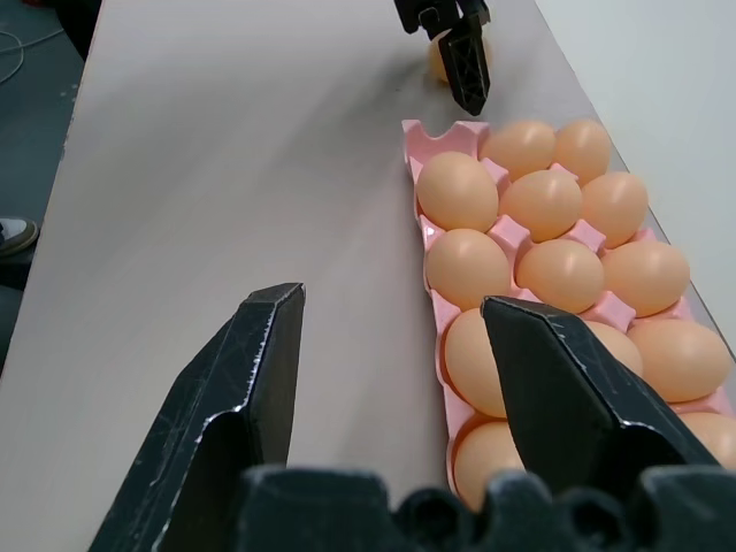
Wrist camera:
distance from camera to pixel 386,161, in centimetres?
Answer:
Approx. 29.4 centimetres.
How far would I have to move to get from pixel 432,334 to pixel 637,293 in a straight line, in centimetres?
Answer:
Approx. 10.6 centimetres.
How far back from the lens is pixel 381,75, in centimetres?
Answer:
Approx. 34.5 centimetres.
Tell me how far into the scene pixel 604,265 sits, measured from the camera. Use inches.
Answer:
Approx. 9.4 inches.
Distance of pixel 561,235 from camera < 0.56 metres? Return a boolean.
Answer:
True
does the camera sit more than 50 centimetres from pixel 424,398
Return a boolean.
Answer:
False
